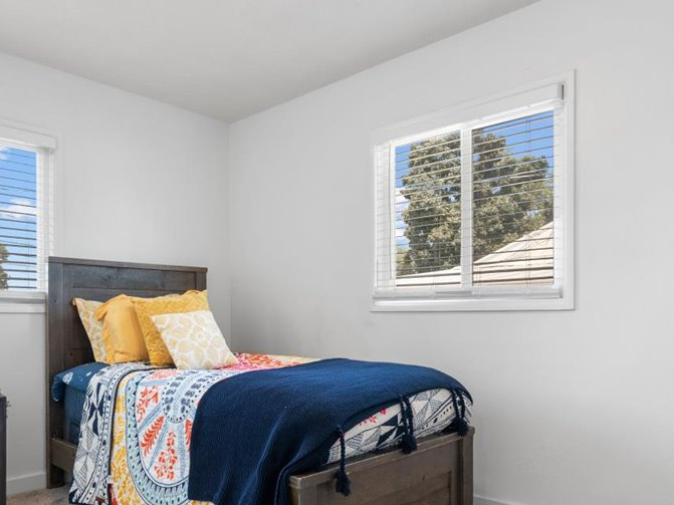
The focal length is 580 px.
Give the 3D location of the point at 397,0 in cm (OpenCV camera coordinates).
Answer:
(27, -120, 299)

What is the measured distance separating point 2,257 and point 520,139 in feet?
9.56

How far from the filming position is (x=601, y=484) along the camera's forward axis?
2.73 meters

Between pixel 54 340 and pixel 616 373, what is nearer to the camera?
pixel 616 373

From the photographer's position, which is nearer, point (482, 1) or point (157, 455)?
point (157, 455)

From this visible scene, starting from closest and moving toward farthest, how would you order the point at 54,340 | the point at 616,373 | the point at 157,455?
the point at 157,455 < the point at 616,373 < the point at 54,340

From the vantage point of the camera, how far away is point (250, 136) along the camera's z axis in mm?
4481

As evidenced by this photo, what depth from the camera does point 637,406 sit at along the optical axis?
105 inches

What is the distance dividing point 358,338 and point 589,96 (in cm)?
177

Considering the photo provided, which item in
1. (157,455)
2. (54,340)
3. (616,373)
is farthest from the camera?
(54,340)

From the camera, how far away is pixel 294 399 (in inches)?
77.5

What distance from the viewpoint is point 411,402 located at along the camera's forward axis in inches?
92.0

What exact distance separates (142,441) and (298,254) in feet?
6.29

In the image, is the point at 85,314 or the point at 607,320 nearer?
the point at 607,320

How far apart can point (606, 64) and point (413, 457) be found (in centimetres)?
197

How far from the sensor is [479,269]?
3215 mm

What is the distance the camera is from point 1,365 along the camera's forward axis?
3.09 meters

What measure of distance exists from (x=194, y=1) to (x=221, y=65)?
0.73 metres

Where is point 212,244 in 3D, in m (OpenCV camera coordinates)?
(-0.97, -0.05, 4.43)

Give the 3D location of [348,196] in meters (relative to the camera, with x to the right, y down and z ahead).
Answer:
(0.05, -0.35, 3.81)

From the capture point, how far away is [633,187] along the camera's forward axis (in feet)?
9.12

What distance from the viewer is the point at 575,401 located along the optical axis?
9.31ft

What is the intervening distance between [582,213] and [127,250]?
271 centimetres
